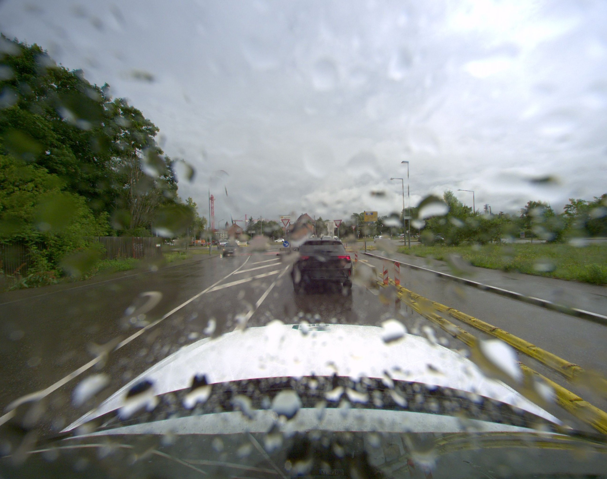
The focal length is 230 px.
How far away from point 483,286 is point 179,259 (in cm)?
2064

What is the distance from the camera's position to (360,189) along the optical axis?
25332mm

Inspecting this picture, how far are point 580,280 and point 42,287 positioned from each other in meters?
18.0

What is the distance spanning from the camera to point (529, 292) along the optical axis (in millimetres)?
5589

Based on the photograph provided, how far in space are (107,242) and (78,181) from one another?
496cm

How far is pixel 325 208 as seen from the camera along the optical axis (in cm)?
2137

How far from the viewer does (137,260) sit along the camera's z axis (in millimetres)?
14738

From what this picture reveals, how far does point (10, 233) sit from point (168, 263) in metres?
9.29

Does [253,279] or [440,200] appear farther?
[440,200]

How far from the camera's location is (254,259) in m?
18.2

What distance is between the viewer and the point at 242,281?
861 cm

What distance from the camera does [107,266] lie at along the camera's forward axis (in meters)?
12.2

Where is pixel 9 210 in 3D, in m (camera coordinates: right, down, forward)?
(-12.46, -1.13, 9.48)

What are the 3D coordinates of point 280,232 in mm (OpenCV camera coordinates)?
(-2541, -499, 21311)

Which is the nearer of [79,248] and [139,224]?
[79,248]

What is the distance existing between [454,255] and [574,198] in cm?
5934

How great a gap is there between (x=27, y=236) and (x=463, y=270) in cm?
1719

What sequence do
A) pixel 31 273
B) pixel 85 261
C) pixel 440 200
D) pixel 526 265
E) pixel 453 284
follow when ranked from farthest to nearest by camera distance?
pixel 440 200, pixel 85 261, pixel 31 273, pixel 526 265, pixel 453 284

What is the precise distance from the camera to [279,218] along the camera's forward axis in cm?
2543

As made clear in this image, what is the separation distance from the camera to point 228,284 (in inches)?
312

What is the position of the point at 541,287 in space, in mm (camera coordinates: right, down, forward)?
(6154, 1278, 5973)

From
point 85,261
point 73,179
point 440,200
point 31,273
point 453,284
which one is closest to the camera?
point 453,284

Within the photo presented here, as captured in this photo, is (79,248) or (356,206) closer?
(79,248)
